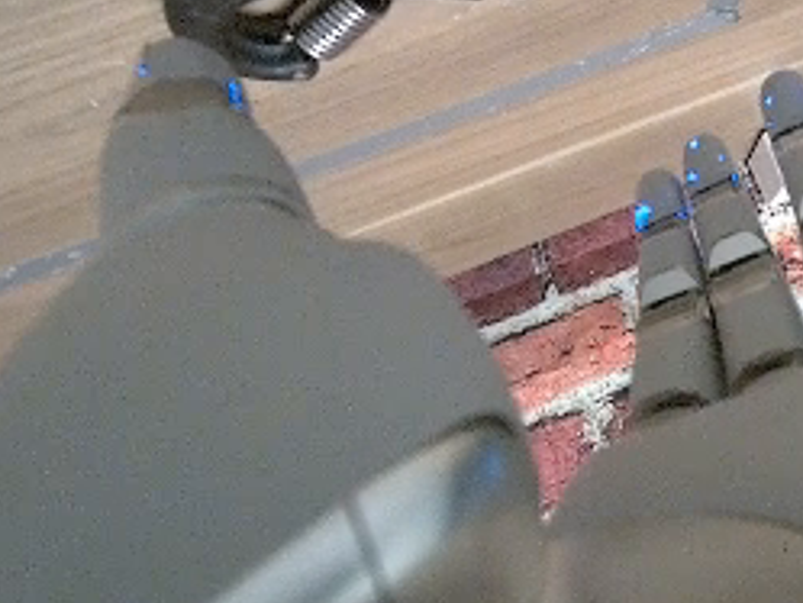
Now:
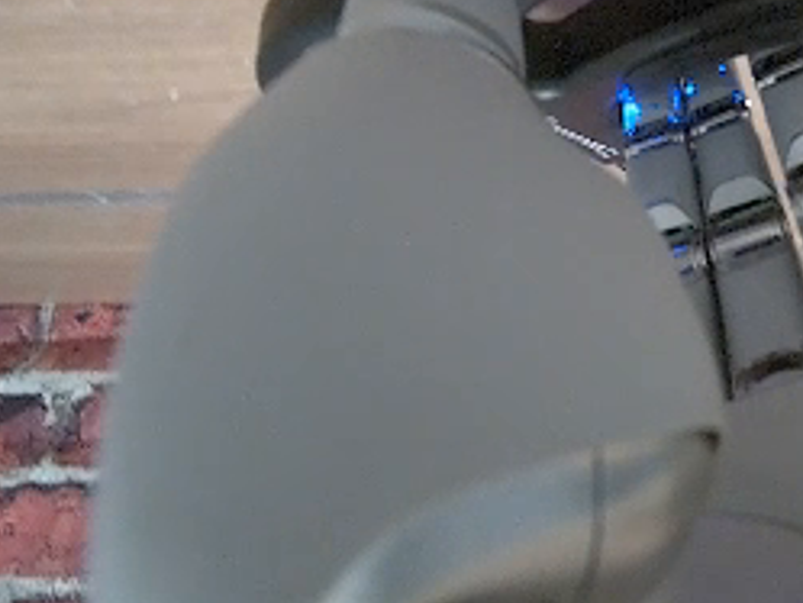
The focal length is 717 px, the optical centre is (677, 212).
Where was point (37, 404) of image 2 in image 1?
out of view
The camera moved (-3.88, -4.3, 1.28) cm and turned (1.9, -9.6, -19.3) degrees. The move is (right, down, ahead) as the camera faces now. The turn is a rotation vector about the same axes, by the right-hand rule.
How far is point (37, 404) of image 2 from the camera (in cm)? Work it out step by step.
Match in image 1: out of view, so can't triangulate
Depth by eye ≈ 58.2 cm
